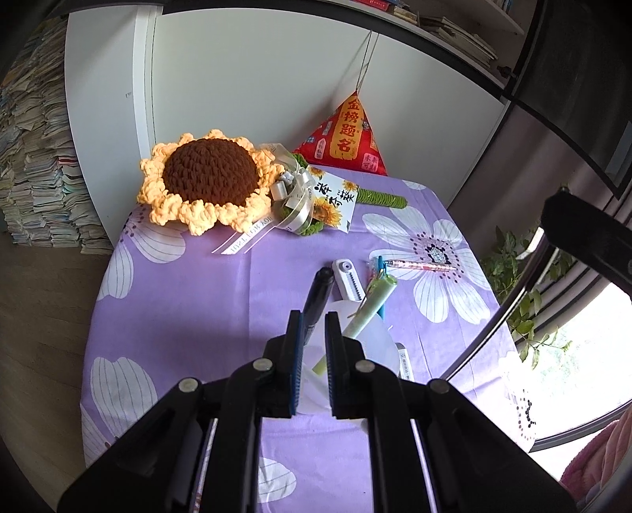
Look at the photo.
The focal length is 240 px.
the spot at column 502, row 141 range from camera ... 63.4 cm
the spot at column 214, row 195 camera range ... 26.1 cm
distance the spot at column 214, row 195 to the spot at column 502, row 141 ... 96.9 cm
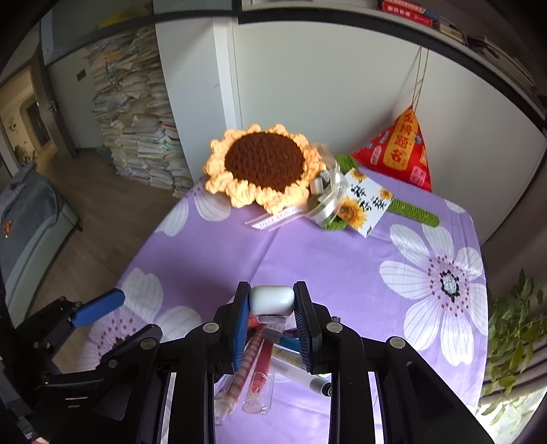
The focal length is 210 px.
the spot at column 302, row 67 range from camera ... 43.0 cm
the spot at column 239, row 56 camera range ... 44.9 cm
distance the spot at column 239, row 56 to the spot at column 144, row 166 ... 95.4 cm
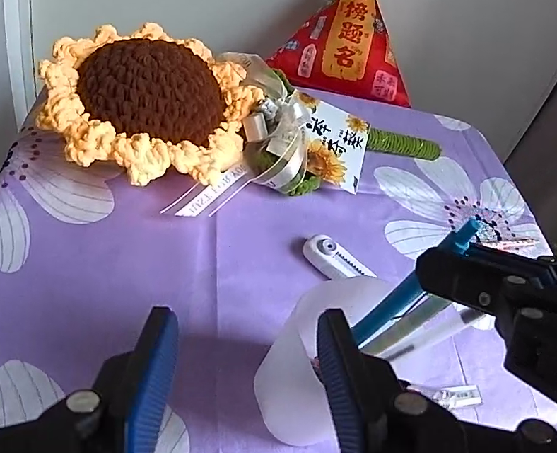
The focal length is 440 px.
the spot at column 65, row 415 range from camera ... 7.1 cm
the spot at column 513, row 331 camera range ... 10.7 cm
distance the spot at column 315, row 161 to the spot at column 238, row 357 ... 19.4 cm
